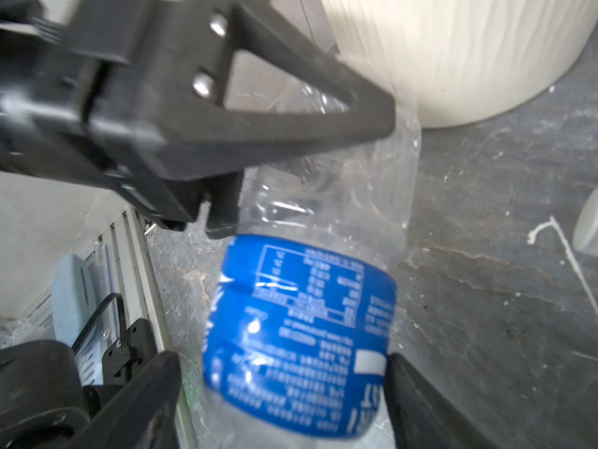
The left-right offset of the blue-capped bottle at (306, 293) with respect to the end effector is 0.8 centimetres right.
The gripper, to aim squarely at the blue-capped bottle at (306, 293), must move in the image up.
The blue-capped bottle at (306, 293) is at a depth of 7.6 centimetres.
